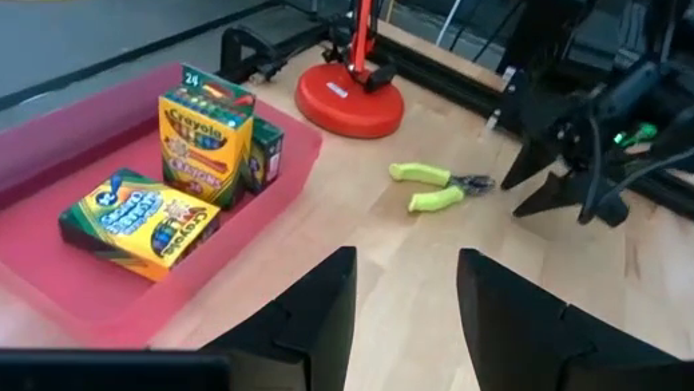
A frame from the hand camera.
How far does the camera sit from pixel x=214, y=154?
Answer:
Around 373 millimetres.
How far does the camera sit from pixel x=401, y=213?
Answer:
Around 473 millimetres.
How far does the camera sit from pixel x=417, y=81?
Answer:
Around 700 millimetres.
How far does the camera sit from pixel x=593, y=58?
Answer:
Around 533 millimetres.
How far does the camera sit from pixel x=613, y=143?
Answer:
Around 416 millimetres.
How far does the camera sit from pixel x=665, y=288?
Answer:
Around 484 millimetres.
